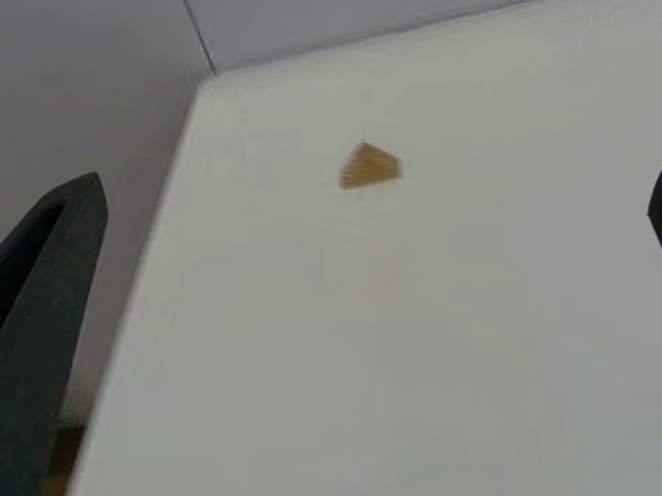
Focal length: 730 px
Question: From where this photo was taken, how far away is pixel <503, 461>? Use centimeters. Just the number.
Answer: 38

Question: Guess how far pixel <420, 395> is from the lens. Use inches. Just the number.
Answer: 17

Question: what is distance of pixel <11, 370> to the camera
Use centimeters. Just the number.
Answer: 8

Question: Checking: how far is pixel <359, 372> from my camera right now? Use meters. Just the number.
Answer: 0.44

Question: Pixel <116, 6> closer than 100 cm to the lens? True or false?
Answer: True

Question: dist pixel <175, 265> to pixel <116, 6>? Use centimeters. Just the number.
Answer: 33

